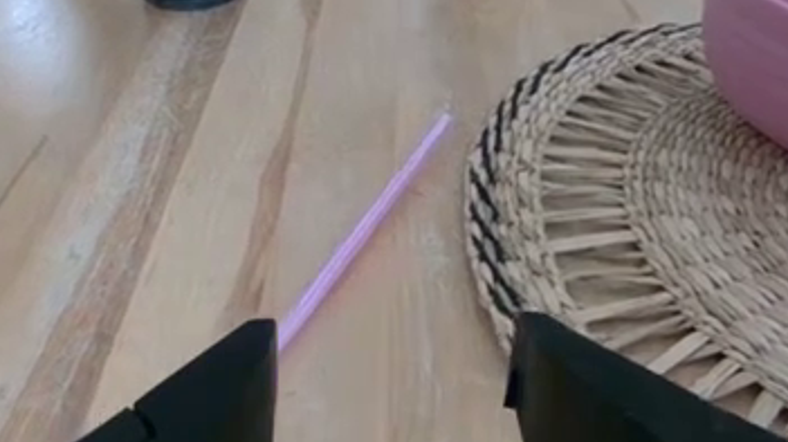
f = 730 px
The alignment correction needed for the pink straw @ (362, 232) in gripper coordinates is 0.7 cm to the right and 5.0 cm down.
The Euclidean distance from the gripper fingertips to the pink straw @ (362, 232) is 17.8 cm.
